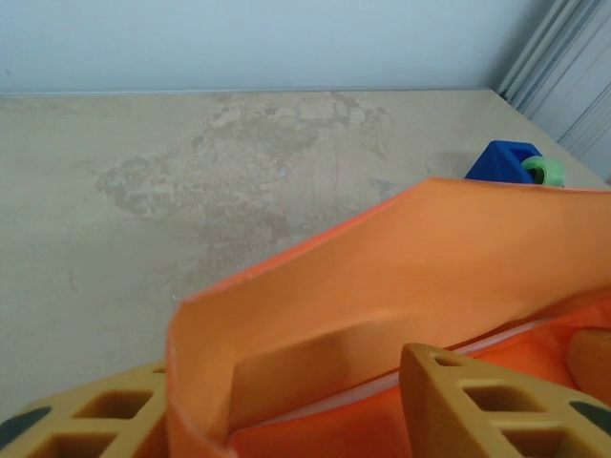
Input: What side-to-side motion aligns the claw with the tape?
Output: 24.2cm right
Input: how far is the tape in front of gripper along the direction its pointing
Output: ~28.8cm
